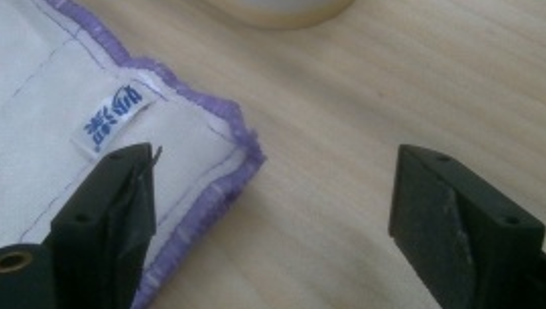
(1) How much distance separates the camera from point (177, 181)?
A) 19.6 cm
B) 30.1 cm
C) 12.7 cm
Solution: C
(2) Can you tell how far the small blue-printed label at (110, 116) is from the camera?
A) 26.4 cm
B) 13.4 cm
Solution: B
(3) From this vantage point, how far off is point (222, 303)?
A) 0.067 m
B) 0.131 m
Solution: B
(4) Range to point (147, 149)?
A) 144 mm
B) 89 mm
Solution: B
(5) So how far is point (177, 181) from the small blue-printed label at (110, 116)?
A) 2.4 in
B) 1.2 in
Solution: B
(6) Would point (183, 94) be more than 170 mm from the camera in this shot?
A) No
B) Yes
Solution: A
